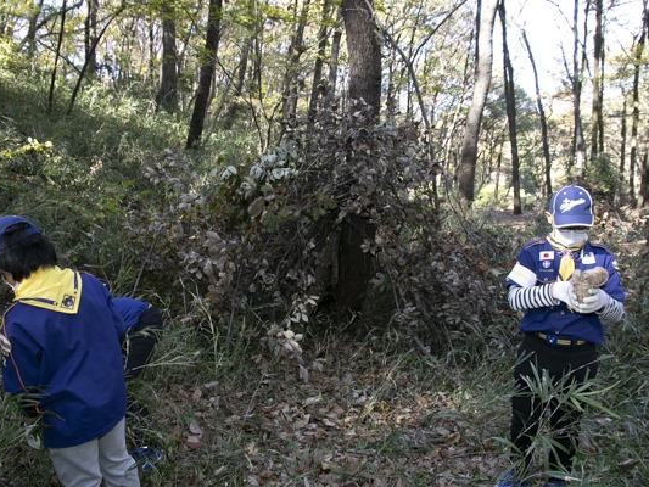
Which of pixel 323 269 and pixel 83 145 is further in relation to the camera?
pixel 83 145

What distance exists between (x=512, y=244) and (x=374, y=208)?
2.99 metres

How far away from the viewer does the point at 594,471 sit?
210cm

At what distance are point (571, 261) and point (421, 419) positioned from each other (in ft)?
5.04

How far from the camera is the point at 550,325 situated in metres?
2.50

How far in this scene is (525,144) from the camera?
39233 millimetres

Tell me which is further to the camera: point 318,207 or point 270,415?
point 318,207

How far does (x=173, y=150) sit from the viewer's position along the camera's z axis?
4.07 meters

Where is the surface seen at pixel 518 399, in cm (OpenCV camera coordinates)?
(105, 85, 261)

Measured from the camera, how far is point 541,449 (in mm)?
2141

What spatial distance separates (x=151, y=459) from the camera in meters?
2.64

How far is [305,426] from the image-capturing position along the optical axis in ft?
10.7

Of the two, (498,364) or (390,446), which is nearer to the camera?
(390,446)

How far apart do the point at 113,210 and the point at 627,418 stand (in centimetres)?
449

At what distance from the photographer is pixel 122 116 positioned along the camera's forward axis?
28.6 feet

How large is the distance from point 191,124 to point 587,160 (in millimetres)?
14138

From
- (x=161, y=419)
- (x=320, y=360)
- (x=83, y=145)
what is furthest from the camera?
(x=83, y=145)

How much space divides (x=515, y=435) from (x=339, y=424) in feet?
3.87

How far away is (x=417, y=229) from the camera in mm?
4455

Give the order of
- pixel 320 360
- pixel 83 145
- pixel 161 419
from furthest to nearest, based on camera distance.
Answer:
pixel 83 145
pixel 320 360
pixel 161 419

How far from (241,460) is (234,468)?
0.28 feet

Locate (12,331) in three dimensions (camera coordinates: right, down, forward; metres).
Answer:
(-1.23, 0.35, 1.92)

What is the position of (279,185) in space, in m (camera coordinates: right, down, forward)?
(-0.37, -0.47, 3.95)
